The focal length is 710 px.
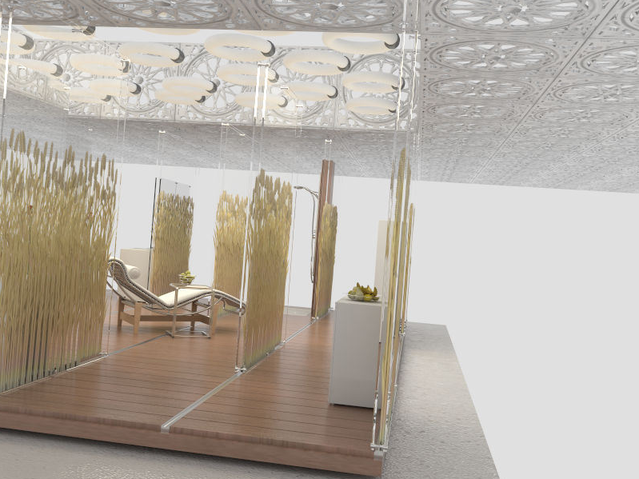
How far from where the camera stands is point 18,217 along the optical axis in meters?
4.59

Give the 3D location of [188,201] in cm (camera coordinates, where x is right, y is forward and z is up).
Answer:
(-220, 1180, 63)

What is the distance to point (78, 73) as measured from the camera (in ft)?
17.2

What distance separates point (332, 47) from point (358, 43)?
0.95ft

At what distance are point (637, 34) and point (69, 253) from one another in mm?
4458

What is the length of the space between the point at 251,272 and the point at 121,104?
1830 mm

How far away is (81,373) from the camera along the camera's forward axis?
17.7 feet

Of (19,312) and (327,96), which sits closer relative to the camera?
(19,312)

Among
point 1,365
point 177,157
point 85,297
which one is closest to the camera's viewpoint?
point 1,365

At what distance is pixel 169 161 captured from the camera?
10.8 m

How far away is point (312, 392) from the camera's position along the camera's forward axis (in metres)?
5.39

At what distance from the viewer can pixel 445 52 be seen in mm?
5932

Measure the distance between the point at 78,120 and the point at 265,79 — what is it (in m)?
1.66

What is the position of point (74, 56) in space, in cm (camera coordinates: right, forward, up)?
(-180, 516, 135)

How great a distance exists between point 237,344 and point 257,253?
0.77 meters

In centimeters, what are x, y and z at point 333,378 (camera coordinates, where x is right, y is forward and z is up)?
(9, 500, -98)

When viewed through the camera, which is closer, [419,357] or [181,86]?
[419,357]

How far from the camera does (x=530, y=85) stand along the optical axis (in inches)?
272

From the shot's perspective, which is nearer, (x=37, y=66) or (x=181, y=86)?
(x=37, y=66)

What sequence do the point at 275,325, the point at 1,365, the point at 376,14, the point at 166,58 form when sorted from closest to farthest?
the point at 1,365, the point at 376,14, the point at 275,325, the point at 166,58

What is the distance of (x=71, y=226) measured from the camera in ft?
17.4

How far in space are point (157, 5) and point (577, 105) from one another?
15.4 ft

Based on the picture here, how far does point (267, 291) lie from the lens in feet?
21.5
